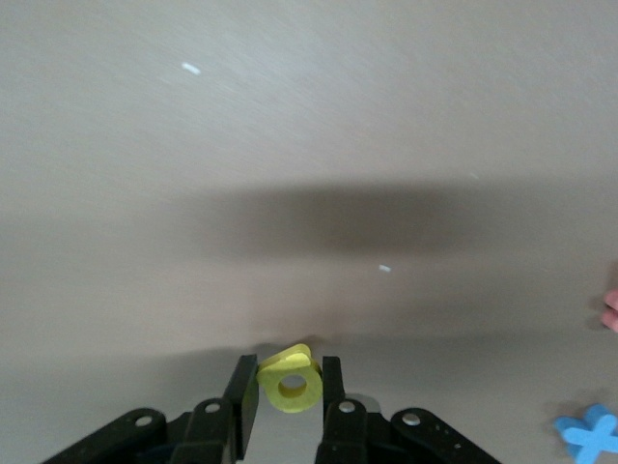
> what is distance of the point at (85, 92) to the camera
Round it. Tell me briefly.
14 cm, roughly.
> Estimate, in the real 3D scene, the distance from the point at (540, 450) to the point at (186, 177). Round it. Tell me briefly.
~21 cm
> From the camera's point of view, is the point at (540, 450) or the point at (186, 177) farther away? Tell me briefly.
I'd go with the point at (540, 450).
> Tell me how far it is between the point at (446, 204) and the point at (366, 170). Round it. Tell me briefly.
4 cm
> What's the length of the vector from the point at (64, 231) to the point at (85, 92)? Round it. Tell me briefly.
roughly 6 cm
